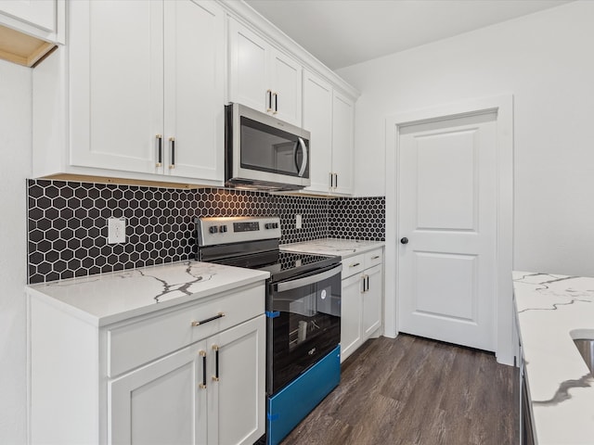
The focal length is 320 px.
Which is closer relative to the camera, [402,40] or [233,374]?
[233,374]

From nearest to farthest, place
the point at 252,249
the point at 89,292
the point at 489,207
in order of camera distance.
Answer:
the point at 89,292
the point at 252,249
the point at 489,207

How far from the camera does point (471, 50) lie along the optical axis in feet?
8.70

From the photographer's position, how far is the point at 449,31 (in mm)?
2654

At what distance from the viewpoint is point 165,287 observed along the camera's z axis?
1.27 m

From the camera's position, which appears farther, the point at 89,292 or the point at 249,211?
the point at 249,211

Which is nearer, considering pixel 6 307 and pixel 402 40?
pixel 6 307

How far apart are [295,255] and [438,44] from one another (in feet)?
7.34

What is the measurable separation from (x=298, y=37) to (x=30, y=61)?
6.61 feet

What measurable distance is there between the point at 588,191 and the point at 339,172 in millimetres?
1800

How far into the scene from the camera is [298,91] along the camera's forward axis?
7.70 ft

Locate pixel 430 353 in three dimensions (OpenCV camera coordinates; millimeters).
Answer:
(1109, 1094, 2684)

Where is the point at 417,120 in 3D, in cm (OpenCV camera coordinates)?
(108, -91, 290)

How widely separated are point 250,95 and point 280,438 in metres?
1.89

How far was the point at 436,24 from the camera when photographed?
2545 mm

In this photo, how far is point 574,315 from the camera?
42.3 inches

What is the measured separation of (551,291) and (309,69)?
6.82 feet

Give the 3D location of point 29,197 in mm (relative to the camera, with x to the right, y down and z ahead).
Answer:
(-1100, -101, 1323)

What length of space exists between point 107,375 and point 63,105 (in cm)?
94

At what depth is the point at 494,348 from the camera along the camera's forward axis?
263 cm

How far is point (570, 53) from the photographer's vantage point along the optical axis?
7.50ft

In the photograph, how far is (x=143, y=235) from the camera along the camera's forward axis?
5.54 ft

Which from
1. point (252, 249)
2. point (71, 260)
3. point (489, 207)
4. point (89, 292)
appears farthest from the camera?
point (489, 207)
